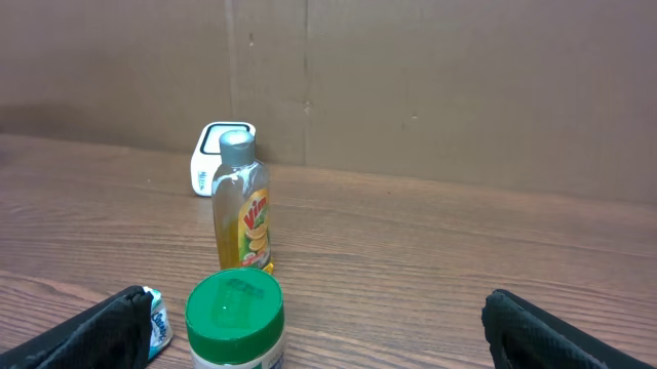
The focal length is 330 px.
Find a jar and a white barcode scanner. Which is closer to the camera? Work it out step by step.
Jar: at (233, 311), depth ≈ 21.4 cm
White barcode scanner: at (206, 158), depth ≈ 51.2 cm
Comparison: 21.4 < 51.2
Closer: jar
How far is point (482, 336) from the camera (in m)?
0.306
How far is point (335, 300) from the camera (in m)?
0.341
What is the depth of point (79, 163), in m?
0.631
